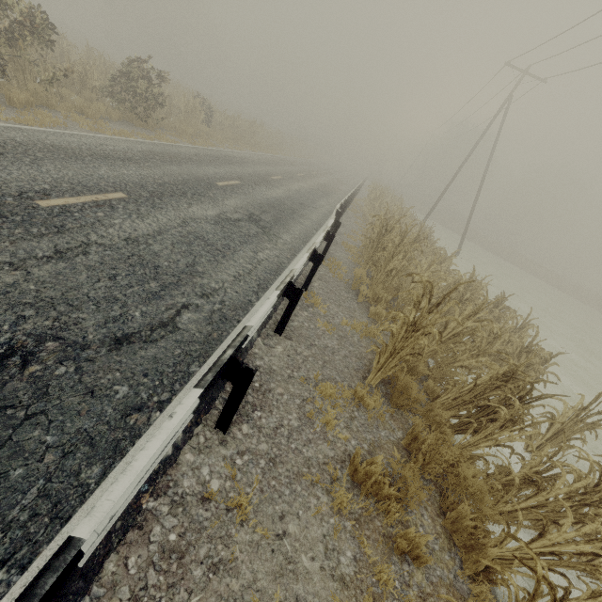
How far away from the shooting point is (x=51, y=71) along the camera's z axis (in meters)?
11.3

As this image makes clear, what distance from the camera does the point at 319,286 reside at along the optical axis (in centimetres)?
720

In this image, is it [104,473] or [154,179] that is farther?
[154,179]

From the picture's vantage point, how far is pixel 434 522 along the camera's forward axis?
330 cm

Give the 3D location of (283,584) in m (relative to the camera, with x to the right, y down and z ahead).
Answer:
(-0.13, 2.17, 2.30)

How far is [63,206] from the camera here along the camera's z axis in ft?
15.8

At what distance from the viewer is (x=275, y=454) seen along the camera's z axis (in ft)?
10.3

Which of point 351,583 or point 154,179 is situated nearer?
point 351,583

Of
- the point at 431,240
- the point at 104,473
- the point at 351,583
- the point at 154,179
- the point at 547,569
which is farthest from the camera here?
the point at 431,240

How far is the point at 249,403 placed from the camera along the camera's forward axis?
3.54 m

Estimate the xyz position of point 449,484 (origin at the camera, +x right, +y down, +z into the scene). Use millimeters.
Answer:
(1871, 2322, 3801)

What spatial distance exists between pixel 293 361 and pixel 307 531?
2.18 m

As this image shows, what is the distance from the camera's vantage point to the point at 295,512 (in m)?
2.77

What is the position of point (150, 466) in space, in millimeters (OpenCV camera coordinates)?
(-892, 975, 1778)

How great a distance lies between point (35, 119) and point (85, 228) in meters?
6.64

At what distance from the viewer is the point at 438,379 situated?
5.92 m

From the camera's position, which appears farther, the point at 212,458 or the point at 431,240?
the point at 431,240

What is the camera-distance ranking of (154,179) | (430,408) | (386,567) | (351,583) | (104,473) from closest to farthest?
(104,473) < (351,583) < (386,567) < (430,408) < (154,179)

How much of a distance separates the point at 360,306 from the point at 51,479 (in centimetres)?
621

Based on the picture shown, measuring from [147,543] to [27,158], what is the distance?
6994 mm
